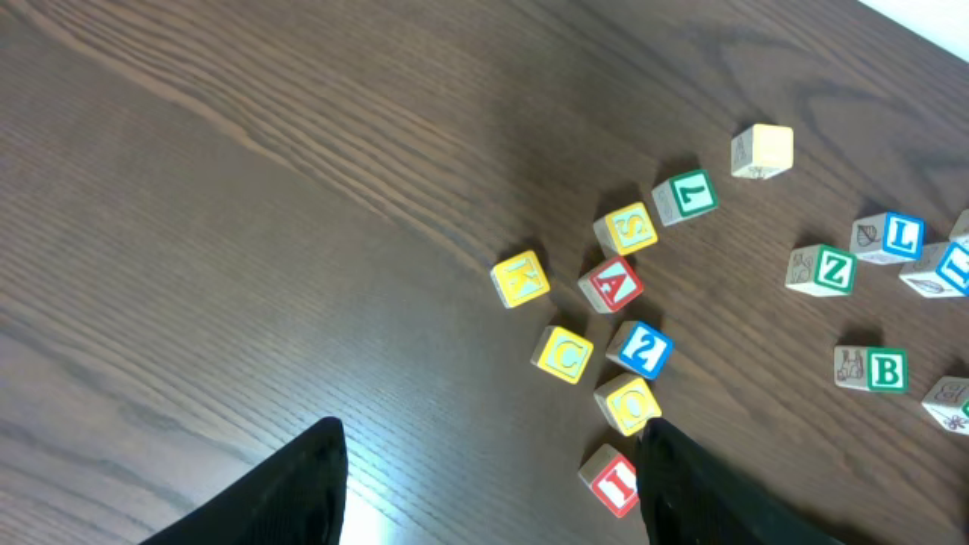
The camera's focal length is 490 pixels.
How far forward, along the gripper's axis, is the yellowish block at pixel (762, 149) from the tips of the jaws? 28.5cm
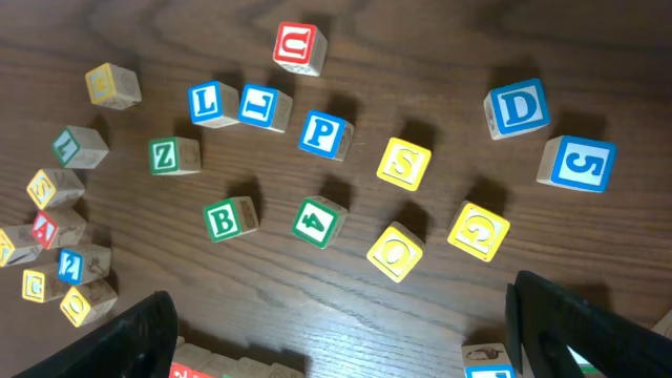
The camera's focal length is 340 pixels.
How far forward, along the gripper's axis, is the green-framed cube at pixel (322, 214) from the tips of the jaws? 14.8cm
